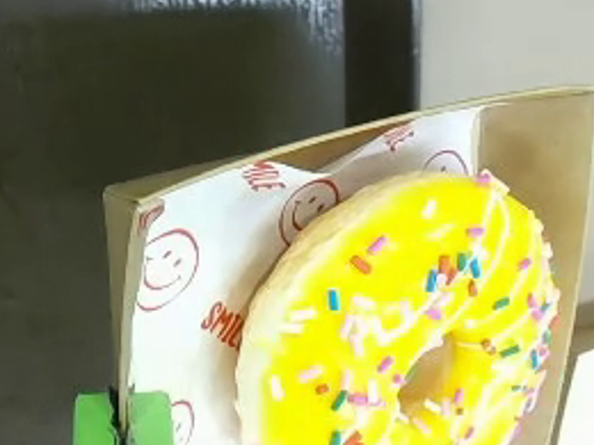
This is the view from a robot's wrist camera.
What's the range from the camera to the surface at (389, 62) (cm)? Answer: 28.6
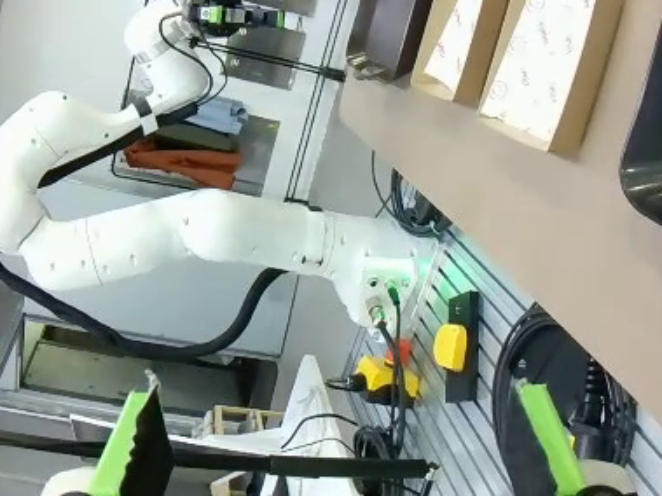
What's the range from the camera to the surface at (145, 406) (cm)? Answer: 12.3
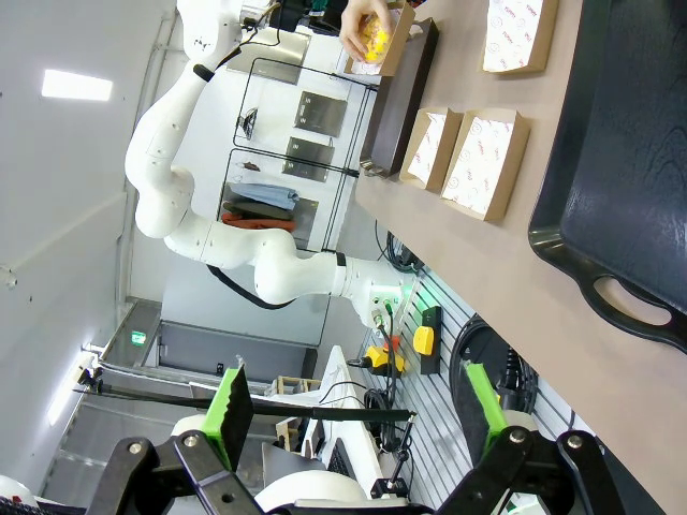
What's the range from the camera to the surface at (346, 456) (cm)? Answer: 101.7
